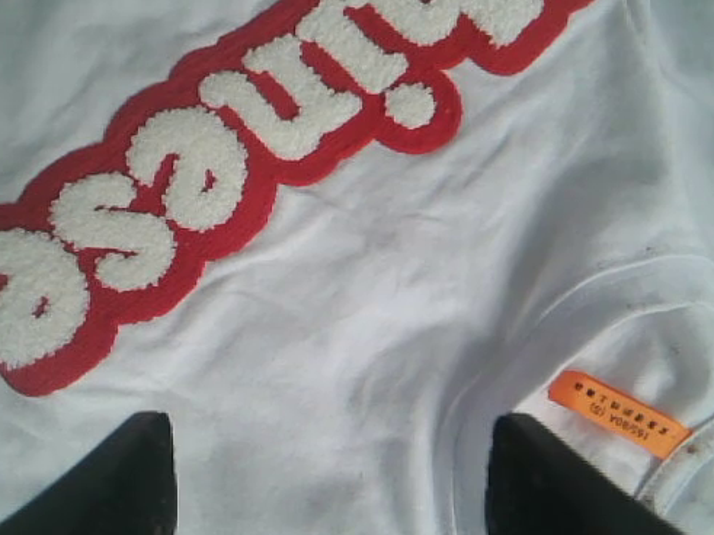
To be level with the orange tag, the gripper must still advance 11.3 cm.
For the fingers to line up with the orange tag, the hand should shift 8.5 cm to the right.
